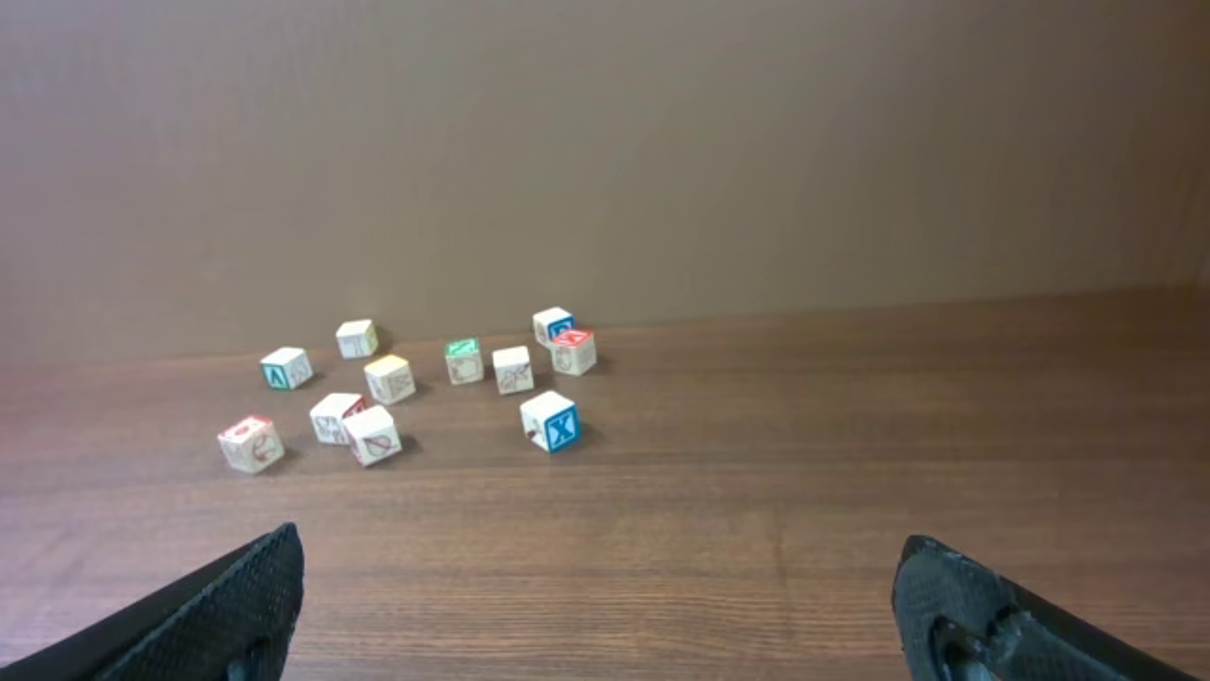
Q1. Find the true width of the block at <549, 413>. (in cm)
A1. Something like 4.1 cm.

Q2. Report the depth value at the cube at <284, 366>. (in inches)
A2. The camera is 22.7 in from the cube at <284, 366>.

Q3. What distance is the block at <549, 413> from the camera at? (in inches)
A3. It's roughly 17.5 in from the lens.

